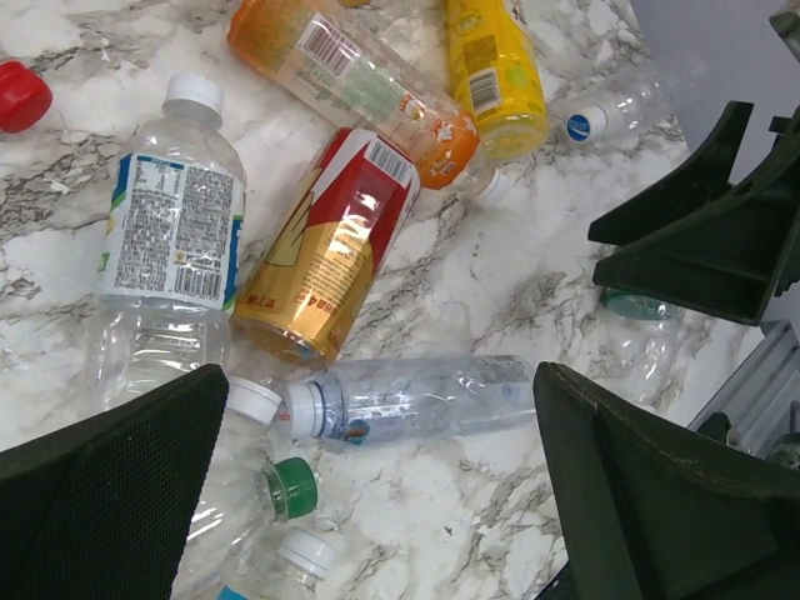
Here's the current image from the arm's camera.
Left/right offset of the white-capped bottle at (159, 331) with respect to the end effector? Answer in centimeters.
Left: 10.6 cm
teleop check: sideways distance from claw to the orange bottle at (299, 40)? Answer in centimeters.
Left: 5.4 cm
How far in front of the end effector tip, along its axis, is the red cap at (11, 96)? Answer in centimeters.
15.6 cm
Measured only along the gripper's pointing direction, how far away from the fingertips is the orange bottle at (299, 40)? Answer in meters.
0.251 m
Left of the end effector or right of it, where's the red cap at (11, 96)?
Left
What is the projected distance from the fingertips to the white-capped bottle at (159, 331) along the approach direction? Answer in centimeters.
7.1 cm
